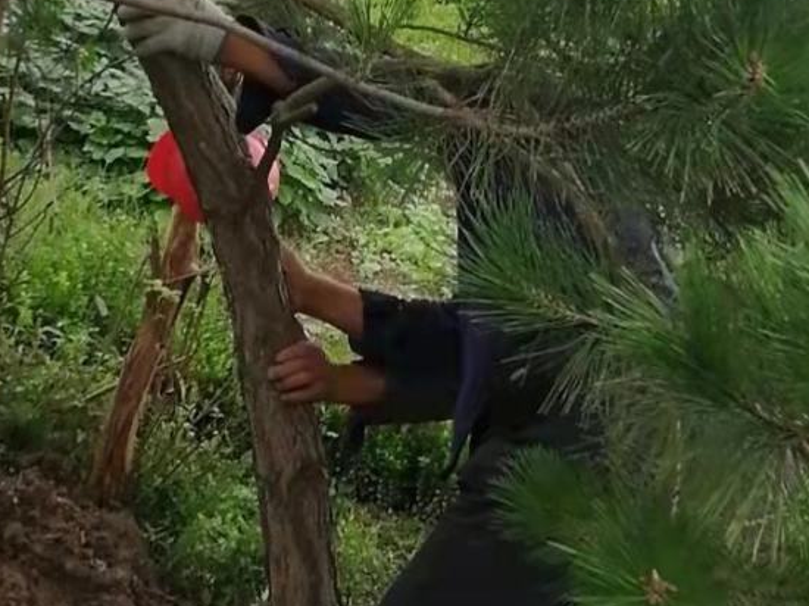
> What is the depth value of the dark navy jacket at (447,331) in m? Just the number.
3.41
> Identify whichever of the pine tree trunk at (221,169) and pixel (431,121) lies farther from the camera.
pine tree trunk at (221,169)
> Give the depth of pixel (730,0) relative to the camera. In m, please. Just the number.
2.44
